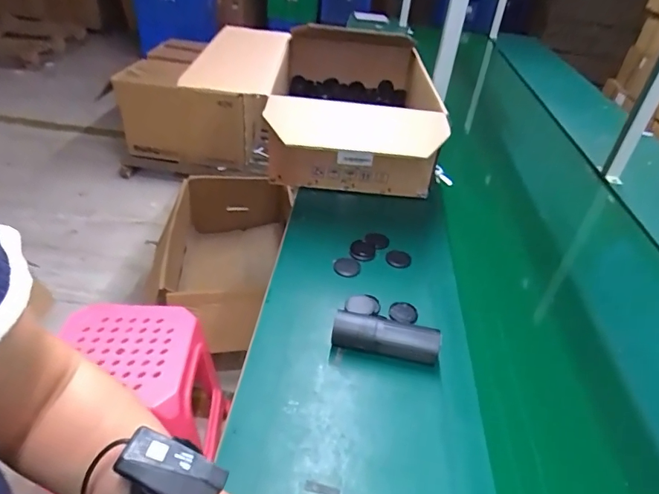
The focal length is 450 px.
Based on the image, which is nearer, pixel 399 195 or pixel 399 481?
pixel 399 481

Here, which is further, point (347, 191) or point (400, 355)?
point (347, 191)

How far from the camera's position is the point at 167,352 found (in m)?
1.019

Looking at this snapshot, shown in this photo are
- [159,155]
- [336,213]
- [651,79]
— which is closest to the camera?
[336,213]

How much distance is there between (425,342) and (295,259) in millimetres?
320

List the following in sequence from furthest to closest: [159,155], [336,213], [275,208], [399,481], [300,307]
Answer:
[159,155], [275,208], [336,213], [300,307], [399,481]

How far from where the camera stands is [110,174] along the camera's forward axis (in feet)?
8.100

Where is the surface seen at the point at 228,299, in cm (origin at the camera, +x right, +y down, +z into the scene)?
(-28.7, 14.8, 129.0)

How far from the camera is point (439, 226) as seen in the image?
3.335 ft

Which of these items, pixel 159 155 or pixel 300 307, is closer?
pixel 300 307

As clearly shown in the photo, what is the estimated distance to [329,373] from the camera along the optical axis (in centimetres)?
67.3

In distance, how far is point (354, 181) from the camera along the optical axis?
1.087 meters

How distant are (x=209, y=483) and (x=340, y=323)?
404mm

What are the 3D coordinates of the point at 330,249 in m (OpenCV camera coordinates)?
(0.003, 0.006, 0.903)

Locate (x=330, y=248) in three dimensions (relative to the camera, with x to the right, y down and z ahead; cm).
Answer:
(0.3, 0.3, 90.4)

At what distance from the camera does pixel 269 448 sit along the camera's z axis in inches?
22.31

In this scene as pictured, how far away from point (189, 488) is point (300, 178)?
819 mm

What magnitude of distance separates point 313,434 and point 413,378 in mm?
180

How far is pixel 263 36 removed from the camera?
1404 mm

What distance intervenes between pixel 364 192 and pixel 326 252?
0.862 feet

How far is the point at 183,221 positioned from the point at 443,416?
4.587 ft

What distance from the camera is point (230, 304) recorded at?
4.247ft

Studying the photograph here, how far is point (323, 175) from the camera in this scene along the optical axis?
106.7 centimetres
